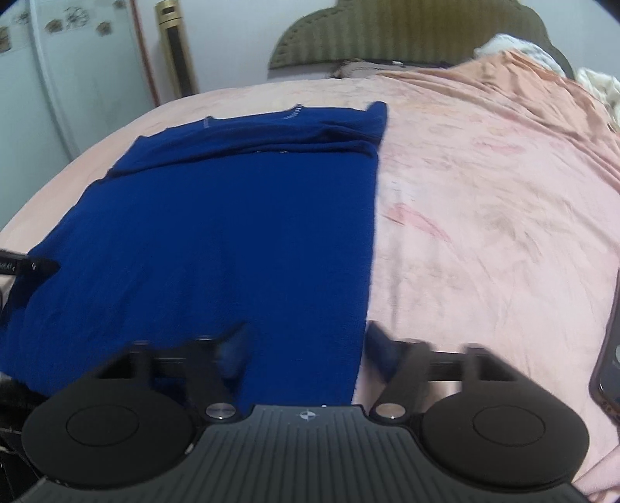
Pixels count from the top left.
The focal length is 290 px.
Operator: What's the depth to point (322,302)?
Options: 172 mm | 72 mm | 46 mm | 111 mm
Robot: 172 mm
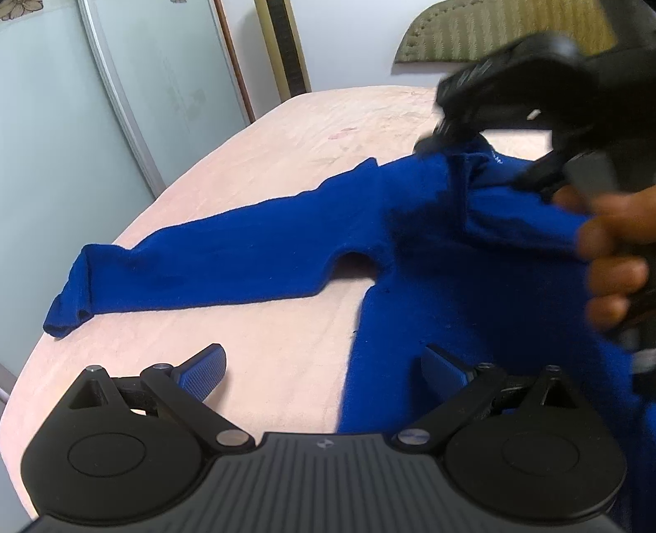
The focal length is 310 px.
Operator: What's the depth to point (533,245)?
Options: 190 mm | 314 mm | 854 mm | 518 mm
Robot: 190 mm
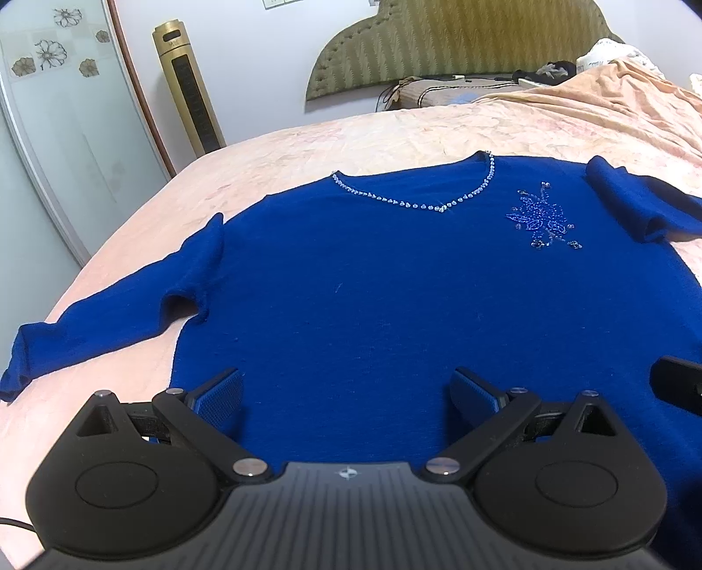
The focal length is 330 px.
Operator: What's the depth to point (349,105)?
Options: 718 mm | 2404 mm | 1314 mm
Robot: 1314 mm
